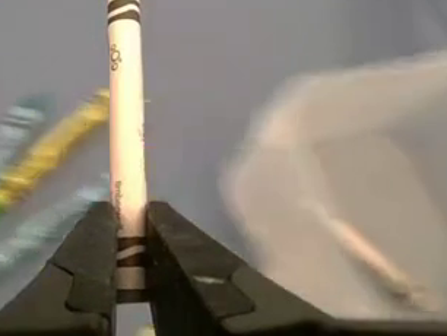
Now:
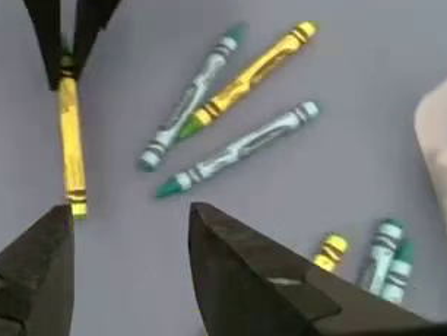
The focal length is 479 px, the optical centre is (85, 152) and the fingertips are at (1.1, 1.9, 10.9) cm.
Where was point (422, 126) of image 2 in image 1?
[241, 194]
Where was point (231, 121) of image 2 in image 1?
[35, 203]
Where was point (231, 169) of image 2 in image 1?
[31, 257]
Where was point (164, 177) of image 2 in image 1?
out of view
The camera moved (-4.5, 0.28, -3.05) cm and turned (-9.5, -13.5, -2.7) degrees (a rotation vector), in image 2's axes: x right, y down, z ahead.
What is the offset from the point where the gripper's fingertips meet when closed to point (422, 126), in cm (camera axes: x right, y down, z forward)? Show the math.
Same point in image 1: (241, 194)
Lens distortion: too large to triangulate
Depth: about 22.5 cm
Right of the camera: about 16.1 cm
Down from the camera: about -1.2 cm
Offset = (right, down, depth) - fingertips = (16.1, -1.2, 22.5) - (1.1, 1.9, 10.9) = (15.0, -3.1, 11.6) cm
Between the fingers? no
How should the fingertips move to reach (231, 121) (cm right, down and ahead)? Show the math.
Same point in image 1: (35, 203)
Lens distortion: small
With the camera's turn undone = (35, 203) rotated by (9.5, 13.5, 2.7) degrees = (148, 123)
Parallax in x = 148 - 231 = -83 px
Pixels from centre = 148 - 85 = 63 px
Depth = (focal length * move right - pixels from centre * move ahead) / parallax = (479 * (-4.5) - 63 * (-3.05)) / (-83) = (-2155.5 - (-192.15)) / (-83) = -1963.35 / (-83) = 23.7 cm
Right of the camera = (x - centre x) * depth / focal length = (231 - 85) * 23.7 / 479 = 7.2 cm
Down from the camera = (y - centre y) * depth / focal length = (121 - 152) * 23.7 / 479 = -1.5 cm
Offset = (right, down, depth) - fingertips = (7.2, -1.5, 23.7) - (1.1, 1.9, 10.9) = (6.1, -3.4, 12.8) cm
Between the fingers? no
